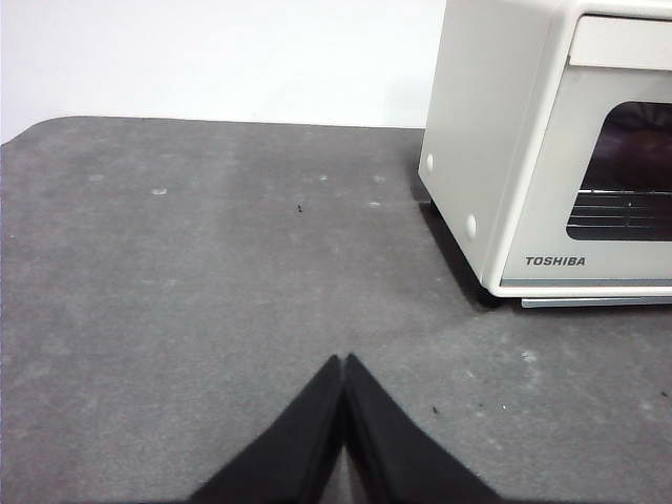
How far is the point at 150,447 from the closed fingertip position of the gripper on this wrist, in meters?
0.17

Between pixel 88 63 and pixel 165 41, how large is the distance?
10.8 cm

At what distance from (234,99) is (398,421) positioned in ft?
2.21

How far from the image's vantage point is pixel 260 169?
0.56m

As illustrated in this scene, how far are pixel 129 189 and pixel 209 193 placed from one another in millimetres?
80

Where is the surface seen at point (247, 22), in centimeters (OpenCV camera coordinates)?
(-12.9, -30.6, 63.8)

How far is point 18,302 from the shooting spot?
1.077 ft

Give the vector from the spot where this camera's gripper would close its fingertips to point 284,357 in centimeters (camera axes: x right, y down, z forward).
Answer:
(-3.9, 3.7, 17.7)

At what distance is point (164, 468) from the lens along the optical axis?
231 mm

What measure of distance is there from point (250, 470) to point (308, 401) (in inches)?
0.91

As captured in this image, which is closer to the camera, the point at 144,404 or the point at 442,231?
the point at 144,404

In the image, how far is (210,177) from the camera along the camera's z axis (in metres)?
0.53

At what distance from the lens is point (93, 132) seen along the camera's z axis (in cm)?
62.7

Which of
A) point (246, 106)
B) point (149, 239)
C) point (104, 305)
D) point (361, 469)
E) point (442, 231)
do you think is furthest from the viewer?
point (246, 106)

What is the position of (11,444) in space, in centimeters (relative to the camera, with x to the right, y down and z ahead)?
(-16.6, 9.6, 23.7)

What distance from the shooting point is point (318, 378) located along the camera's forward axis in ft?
0.35

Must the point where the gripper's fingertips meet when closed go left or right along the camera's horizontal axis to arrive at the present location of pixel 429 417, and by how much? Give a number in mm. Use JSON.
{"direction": "right", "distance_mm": 47}

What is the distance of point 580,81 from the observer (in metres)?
0.25

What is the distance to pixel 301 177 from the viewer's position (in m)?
0.55

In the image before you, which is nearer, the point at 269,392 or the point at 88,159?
the point at 269,392

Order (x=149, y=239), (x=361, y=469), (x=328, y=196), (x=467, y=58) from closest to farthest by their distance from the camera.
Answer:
1. (x=361, y=469)
2. (x=467, y=58)
3. (x=149, y=239)
4. (x=328, y=196)

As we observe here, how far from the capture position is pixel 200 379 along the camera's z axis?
0.921 ft

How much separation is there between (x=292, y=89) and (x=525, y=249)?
1.593 feet

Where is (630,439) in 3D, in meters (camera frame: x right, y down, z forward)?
(0.158, 0.103, 0.264)

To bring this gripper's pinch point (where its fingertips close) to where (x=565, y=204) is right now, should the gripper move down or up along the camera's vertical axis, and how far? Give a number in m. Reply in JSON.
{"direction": "up", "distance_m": 0.059}

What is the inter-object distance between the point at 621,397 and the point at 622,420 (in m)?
0.02

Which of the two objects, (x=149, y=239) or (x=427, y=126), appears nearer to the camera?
(x=149, y=239)
